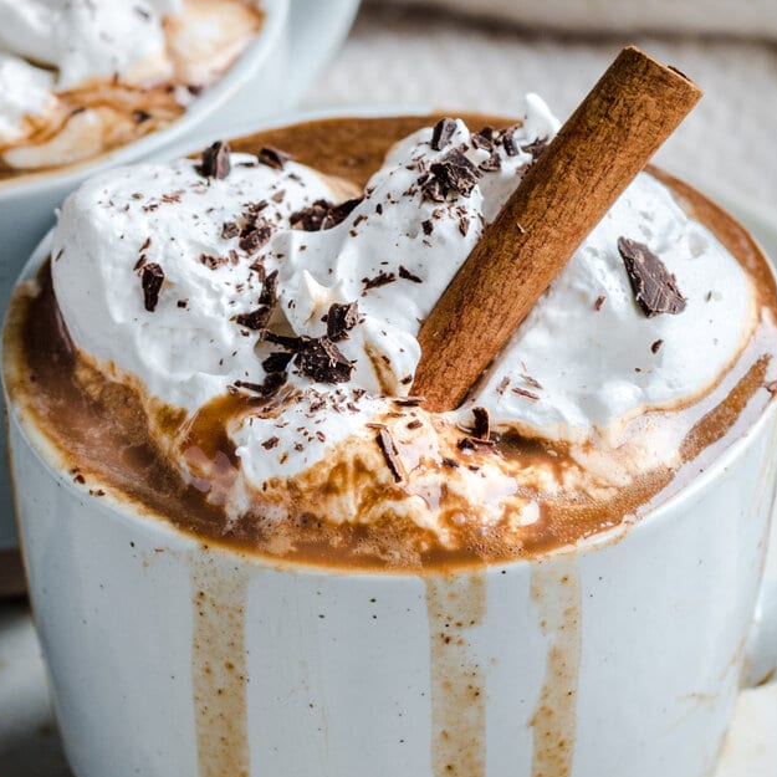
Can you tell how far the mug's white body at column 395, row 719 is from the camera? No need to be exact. 33cm.
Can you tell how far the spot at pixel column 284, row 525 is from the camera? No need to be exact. 32cm.
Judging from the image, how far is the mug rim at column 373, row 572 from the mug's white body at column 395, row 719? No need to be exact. 2cm.
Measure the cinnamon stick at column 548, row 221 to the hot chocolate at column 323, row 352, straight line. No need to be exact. 3cm.
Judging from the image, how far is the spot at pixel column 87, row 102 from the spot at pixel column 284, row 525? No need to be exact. 9cm.
